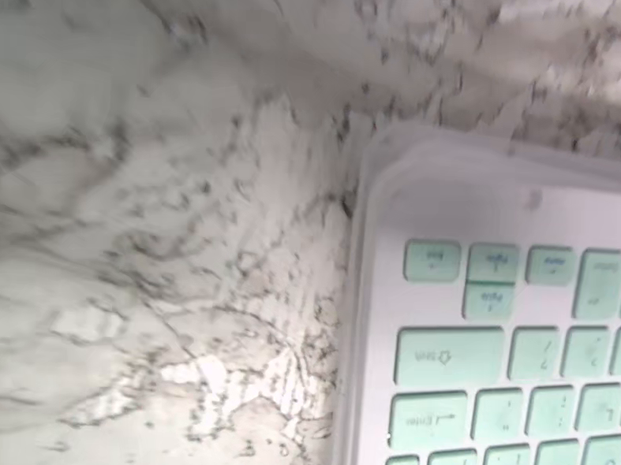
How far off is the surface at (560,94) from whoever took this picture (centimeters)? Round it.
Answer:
It's 15 centimeters away.
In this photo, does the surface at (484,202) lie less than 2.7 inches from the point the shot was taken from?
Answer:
nope
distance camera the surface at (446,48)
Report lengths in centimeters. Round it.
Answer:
Maybe 14 centimeters.
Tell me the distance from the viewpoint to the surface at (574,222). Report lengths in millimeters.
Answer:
Roughly 126 millimeters from the viewpoint.
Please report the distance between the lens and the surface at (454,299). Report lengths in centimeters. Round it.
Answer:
It's 13 centimeters away.
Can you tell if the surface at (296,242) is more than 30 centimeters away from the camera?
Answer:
nope
